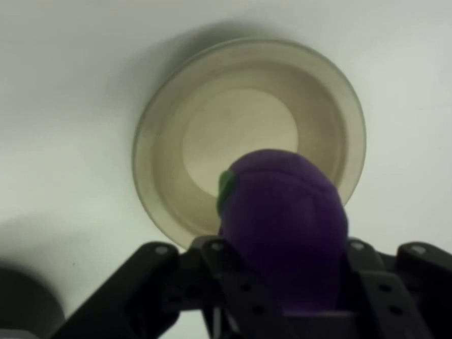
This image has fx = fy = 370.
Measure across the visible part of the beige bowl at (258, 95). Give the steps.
Physical size ≈ 15.3 cm
Edges: (133, 165), (358, 101)
Size in pixels = √((358 - 133)² + (165 - 101)²) = 234 px
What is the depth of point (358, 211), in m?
0.322
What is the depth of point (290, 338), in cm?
7.7
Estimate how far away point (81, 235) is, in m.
0.305
